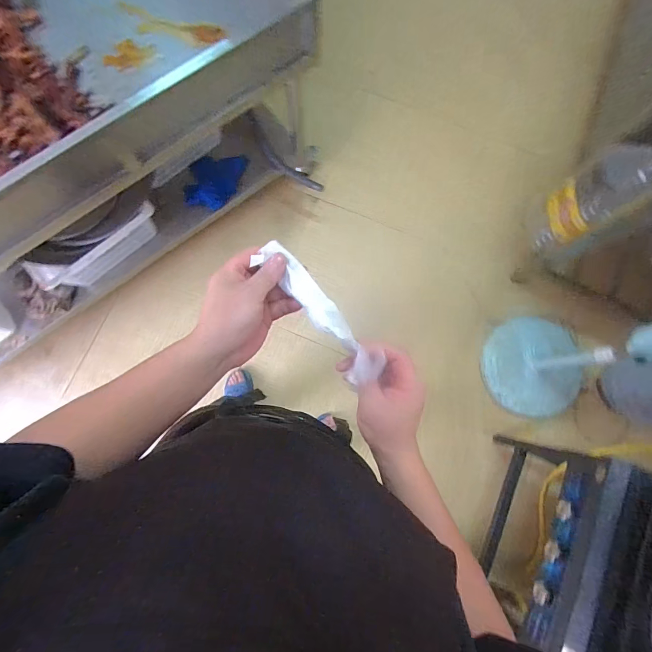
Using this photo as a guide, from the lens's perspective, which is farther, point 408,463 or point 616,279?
point 616,279

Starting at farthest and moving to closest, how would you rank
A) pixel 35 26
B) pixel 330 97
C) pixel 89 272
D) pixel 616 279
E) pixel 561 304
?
pixel 330 97
pixel 561 304
pixel 616 279
pixel 89 272
pixel 35 26

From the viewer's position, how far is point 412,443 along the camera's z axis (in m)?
0.367

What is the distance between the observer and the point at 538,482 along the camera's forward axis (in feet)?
4.047

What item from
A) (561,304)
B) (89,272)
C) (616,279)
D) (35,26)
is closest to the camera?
(35,26)

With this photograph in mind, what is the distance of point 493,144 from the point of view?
1584mm

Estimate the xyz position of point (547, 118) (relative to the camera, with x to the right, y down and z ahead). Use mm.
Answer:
(945, -883, 1521)

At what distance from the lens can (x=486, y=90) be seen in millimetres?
1584

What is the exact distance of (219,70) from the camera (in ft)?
2.778

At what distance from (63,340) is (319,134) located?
1313mm

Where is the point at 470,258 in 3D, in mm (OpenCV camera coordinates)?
(589, -275, 1457)

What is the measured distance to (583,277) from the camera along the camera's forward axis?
4.282ft

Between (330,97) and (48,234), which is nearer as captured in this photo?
(48,234)

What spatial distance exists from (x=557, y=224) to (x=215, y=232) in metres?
1.151

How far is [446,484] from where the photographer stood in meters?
1.298

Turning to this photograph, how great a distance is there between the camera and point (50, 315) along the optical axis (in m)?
1.097

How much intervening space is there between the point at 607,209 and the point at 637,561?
2.845ft

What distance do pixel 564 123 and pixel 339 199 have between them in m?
0.987

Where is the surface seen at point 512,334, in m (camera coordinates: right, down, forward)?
(0.693, 0.032, 1.326)

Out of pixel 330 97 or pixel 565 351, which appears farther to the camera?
pixel 330 97

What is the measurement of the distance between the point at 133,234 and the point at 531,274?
1.448 metres

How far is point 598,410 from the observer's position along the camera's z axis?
136.7cm

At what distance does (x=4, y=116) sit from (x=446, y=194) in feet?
5.026
